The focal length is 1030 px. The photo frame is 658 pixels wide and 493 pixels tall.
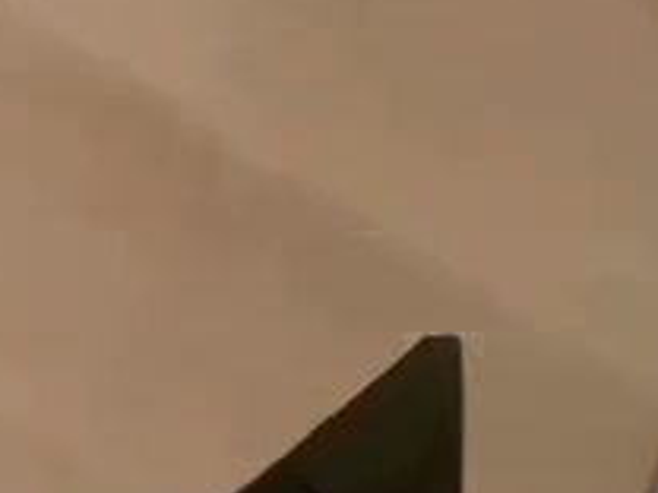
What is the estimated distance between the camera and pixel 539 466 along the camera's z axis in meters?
0.259

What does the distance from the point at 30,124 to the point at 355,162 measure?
7.0cm

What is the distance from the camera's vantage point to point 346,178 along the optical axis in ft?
0.758

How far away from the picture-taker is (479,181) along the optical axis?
0.228m

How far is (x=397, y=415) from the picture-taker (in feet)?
0.278

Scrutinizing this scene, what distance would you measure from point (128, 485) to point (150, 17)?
121 millimetres

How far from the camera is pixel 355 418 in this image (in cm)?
8.5

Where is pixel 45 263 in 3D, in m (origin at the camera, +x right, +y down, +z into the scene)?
(-0.063, 0.004, 0.247)

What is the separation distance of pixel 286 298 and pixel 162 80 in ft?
0.189

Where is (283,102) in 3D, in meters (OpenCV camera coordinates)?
(-0.009, -0.031, 0.225)

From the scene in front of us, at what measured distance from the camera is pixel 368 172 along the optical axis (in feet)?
0.753

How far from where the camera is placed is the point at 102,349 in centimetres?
25.6

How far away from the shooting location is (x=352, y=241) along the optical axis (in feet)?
0.779

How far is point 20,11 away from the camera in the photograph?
0.729 feet

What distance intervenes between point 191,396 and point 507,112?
4.11 inches

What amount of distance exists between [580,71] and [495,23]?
2.1 cm

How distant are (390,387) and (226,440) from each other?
17.8cm

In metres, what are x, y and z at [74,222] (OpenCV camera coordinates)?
(-0.056, -0.006, 0.242)
